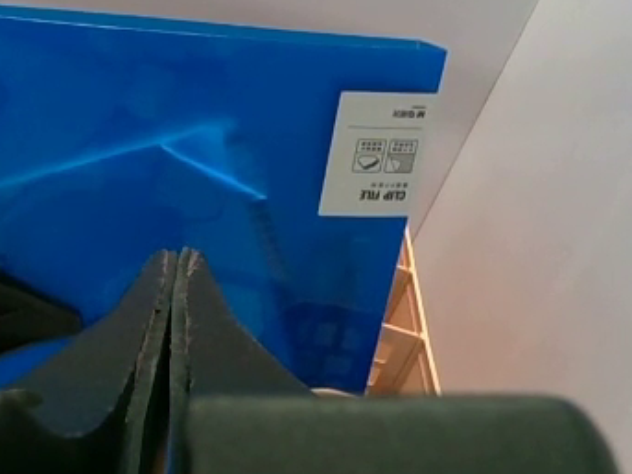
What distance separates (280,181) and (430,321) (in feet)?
1.36

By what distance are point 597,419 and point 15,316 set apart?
36.6cm

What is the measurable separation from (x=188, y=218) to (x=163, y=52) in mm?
90

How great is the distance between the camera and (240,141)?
0.35 m

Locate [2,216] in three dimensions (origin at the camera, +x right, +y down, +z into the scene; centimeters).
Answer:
(-16.0, -1.0, 35.1)

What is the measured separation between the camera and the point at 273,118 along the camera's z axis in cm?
35.2

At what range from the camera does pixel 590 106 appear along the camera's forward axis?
0.59 m

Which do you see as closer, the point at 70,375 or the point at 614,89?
the point at 70,375

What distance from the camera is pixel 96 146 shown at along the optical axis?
34.2 centimetres

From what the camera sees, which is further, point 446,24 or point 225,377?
point 446,24

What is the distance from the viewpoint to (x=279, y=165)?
0.36 meters

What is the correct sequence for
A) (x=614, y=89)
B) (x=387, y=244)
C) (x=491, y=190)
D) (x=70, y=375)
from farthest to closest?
(x=491, y=190) → (x=614, y=89) → (x=387, y=244) → (x=70, y=375)

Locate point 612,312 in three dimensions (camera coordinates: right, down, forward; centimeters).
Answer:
(19.2, 4.8, 50.9)

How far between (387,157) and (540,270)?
10.75 inches

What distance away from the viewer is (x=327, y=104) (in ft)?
1.16

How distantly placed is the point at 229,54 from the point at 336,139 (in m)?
0.07

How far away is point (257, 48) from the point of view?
0.33m

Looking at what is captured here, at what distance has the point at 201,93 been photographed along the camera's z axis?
33.8 cm

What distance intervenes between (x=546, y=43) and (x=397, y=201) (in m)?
0.37

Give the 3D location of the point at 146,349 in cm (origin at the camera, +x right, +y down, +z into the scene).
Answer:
(-2.2, 1.5, 9.2)

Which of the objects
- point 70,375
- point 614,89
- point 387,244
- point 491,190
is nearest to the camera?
point 70,375

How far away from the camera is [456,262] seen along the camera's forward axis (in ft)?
2.39

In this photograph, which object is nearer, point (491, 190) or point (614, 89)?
point (614, 89)
